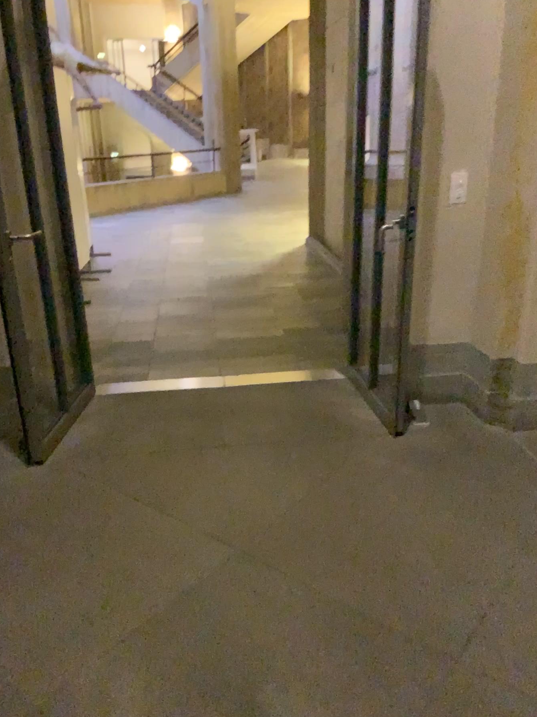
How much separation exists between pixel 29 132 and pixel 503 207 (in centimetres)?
226

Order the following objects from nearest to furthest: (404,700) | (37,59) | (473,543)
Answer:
1. (404,700)
2. (473,543)
3. (37,59)

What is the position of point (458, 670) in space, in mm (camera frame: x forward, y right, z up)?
(1828, 536, -880)

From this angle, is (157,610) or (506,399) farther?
(506,399)

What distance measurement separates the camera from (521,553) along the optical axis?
7.50 ft

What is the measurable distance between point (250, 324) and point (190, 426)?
1661mm

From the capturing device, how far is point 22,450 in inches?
119

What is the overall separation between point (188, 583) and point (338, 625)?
0.53 meters

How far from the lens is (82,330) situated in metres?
4.61

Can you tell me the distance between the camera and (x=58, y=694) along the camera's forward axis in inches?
70.0

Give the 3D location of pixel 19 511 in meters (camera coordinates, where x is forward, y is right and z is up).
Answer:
(2.61, -1.01, -0.62)

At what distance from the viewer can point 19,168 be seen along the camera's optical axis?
9.09ft

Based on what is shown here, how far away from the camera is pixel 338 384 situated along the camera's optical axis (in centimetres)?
376

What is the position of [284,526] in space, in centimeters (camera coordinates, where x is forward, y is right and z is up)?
(248, 6, -65)

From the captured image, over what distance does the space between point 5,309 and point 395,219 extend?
189 cm

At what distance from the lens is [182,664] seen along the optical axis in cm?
187

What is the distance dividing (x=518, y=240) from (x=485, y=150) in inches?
18.7

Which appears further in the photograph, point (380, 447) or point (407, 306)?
point (407, 306)

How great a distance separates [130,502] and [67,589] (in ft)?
1.75

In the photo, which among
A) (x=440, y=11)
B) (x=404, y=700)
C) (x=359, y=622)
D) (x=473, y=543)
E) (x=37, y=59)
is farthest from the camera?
(x=37, y=59)

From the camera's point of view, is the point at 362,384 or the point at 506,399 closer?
the point at 506,399

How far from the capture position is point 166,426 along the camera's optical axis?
10.8ft

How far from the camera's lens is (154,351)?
14.2 ft
